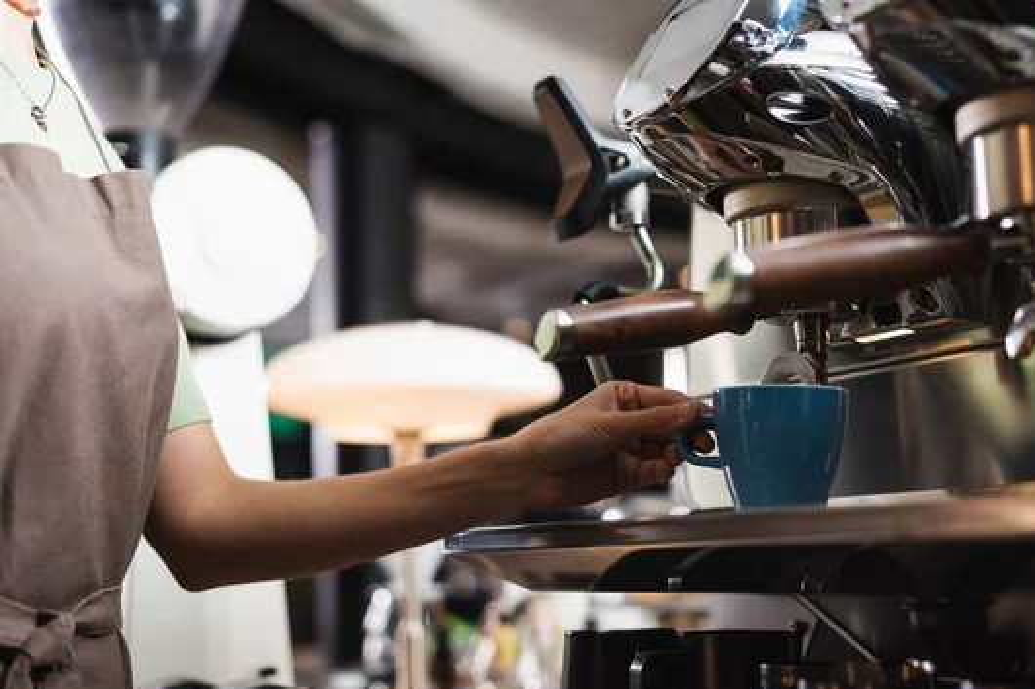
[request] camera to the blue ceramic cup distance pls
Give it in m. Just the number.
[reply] 1.37
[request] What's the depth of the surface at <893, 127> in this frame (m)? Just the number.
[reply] 1.38
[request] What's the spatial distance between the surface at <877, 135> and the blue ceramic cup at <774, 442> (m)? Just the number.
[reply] 0.21
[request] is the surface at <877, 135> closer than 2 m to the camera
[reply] yes
